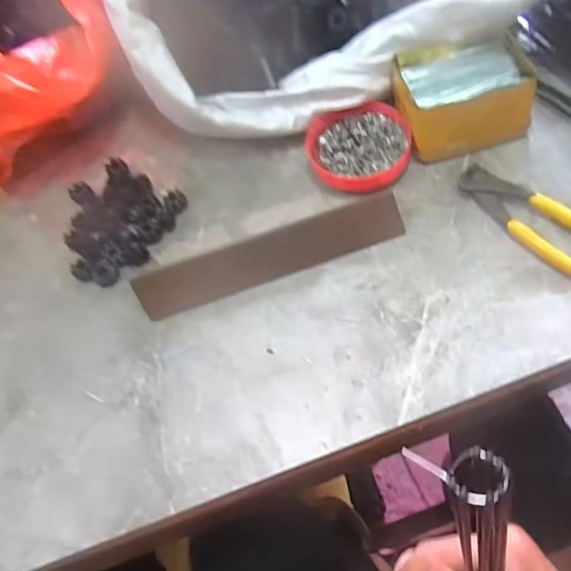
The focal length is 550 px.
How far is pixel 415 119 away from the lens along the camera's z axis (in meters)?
0.483

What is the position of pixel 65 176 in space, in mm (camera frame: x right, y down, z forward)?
(-192, -95, 592)

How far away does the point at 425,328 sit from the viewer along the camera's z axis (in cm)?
41.2

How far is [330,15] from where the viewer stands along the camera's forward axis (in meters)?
0.518

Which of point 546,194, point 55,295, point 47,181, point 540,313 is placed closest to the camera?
point 540,313

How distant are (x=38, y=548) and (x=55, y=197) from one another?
12.33 inches

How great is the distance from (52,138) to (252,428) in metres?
0.370

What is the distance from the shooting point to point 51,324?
49.8 cm

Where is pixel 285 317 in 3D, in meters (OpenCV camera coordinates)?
(0.004, 0.027, 0.444)

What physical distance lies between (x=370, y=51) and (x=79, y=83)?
0.248 meters

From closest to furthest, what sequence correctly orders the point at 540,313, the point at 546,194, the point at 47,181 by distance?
the point at 540,313 → the point at 546,194 → the point at 47,181

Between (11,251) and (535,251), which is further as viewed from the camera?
(11,251)

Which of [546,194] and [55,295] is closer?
[546,194]

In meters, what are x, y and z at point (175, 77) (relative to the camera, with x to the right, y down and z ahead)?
(-0.081, -0.168, 0.516)

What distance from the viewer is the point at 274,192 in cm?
52.5

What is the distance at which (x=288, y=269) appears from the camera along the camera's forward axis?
0.470m

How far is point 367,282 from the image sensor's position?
445 mm

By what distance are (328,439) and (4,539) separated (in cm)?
22.8

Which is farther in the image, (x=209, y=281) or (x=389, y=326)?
(x=209, y=281)

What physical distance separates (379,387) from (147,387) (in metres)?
0.176

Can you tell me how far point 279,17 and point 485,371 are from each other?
0.364m

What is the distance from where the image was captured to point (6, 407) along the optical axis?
467 millimetres

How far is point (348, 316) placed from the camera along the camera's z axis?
1.418 feet
